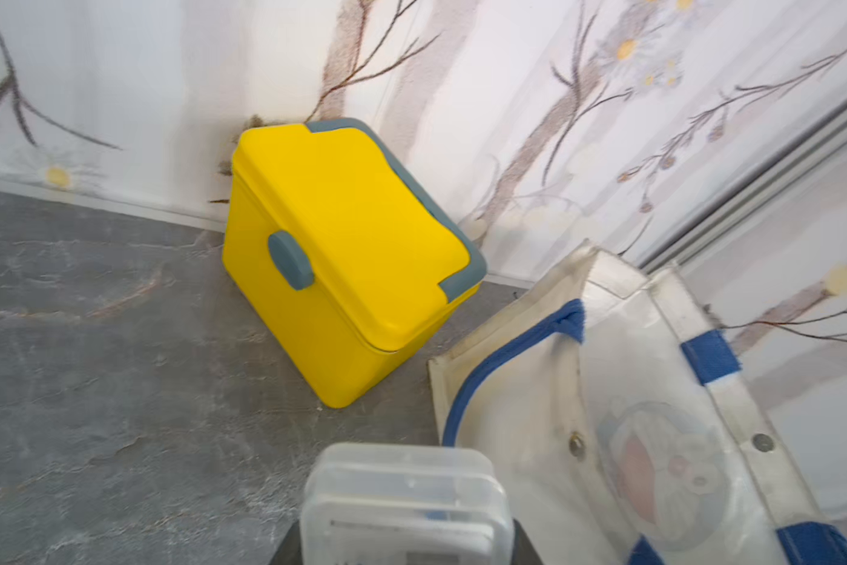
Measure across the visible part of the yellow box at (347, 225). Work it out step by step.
Actual size ≈ 19.3 cm
Edge pixels: (255, 309), (407, 172)
Size in the image = √((407 - 255)² + (309 - 172)²) = 205 px
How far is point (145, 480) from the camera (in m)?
0.304
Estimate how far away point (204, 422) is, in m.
0.343
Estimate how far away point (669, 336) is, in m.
0.363
